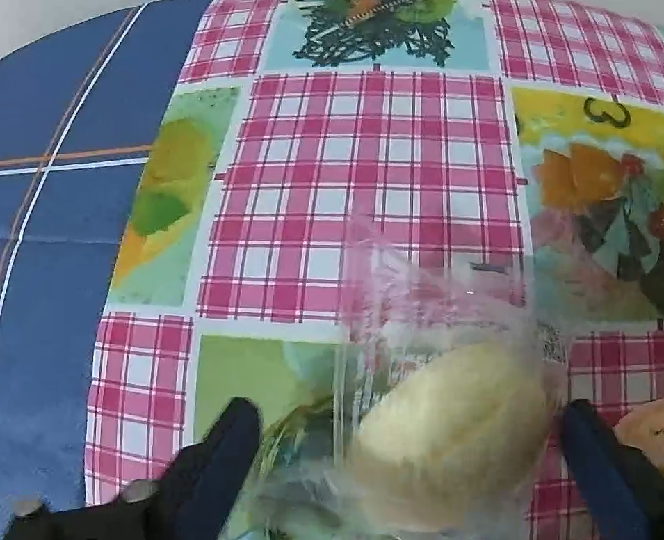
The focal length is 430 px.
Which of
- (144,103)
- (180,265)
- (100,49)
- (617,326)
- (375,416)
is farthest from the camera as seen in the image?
(100,49)

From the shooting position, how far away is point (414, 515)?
8.8 cm

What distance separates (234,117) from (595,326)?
18.3 centimetres

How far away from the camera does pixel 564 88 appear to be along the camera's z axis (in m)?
0.18

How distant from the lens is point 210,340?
0.15 metres

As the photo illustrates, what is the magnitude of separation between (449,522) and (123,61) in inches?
11.66

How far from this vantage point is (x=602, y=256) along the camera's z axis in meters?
0.15

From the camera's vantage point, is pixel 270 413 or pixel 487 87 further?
pixel 487 87

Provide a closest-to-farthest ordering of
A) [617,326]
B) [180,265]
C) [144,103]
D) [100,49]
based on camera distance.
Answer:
[617,326] < [180,265] < [144,103] < [100,49]

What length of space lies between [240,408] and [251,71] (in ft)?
0.56

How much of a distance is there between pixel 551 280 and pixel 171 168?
0.17m

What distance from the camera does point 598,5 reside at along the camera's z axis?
7.99 inches

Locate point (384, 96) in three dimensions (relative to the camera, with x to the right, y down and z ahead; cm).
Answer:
(2.2, -8.0, 18.6)

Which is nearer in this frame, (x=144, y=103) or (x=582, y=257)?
(x=582, y=257)

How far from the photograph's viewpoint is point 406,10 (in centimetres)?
20.7

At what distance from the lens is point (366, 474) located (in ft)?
0.30

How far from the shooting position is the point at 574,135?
6.59 inches

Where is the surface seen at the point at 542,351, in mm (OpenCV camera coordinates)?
(54, 21, 99)

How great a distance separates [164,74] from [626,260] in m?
0.26

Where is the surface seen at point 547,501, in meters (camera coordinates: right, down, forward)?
(0.072, 0.081, 0.119)

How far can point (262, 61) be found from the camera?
205 millimetres

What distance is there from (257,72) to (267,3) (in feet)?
0.21

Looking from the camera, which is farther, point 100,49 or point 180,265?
point 100,49
